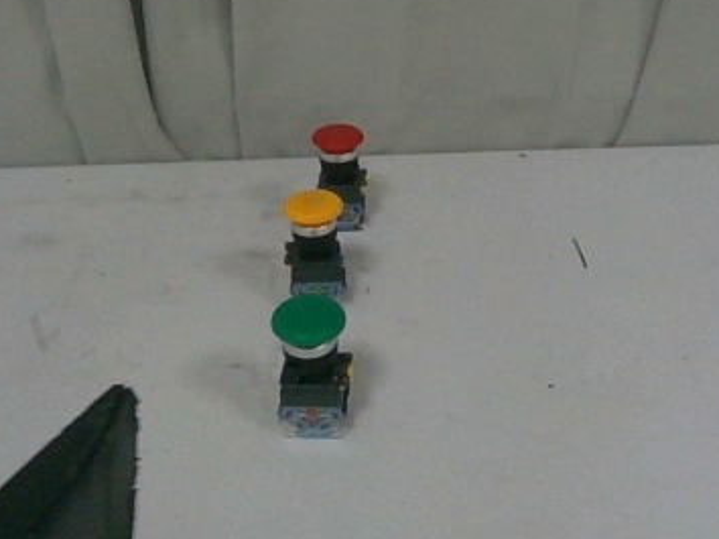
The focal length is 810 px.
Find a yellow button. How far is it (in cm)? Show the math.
Location: (309, 208)
Edges: (285, 208), (342, 208)
Span in the image = 342 − 285 = 57 px
Actual span ≈ 3.6 cm
Depth = focal length × actual span ÷ span in the image = 810 × 3.6 ÷ 57 = 51.2 cm
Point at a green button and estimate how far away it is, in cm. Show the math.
Location: (305, 320)
Edges: (273, 322), (344, 322)
Span in the image = 344 − 273 = 71 px
Actual span ≈ 3.7 cm
Depth = focal length × actual span ÷ span in the image = 810 × 3.7 ÷ 71 = 42.2 cm
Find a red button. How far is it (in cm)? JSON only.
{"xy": [338, 137], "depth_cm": 59.1}
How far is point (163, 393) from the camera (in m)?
0.478
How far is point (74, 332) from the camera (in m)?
0.529
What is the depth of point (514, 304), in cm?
53.9
